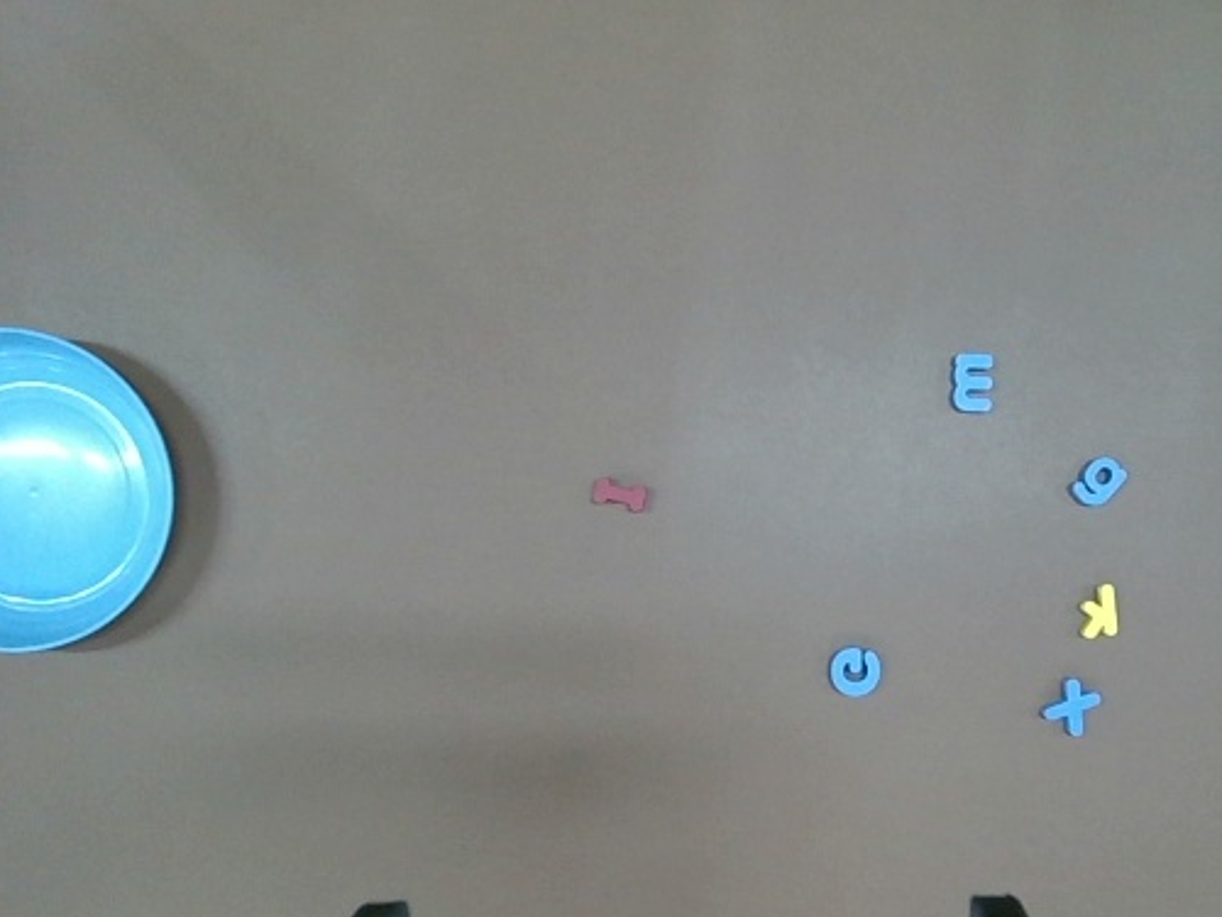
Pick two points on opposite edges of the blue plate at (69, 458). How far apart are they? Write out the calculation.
Real size ≈ 18.2 cm
Opposite edges: (70, 346), (70, 641)
Size in the image = 641 − 346 = 295 px
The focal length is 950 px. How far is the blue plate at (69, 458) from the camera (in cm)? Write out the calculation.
Distance from the camera = focal length × real size ÷ size in the image = 950 × 18.2 ÷ 295 = 58.6 cm
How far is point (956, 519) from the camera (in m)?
0.613
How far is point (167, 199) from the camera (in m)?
0.592
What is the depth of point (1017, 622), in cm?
61.8
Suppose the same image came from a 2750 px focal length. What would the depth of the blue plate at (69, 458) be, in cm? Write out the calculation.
Distance from the camera = focal length × real size ÷ size in the image = 2750 × 18.2 ÷ 295 = 169.7 cm
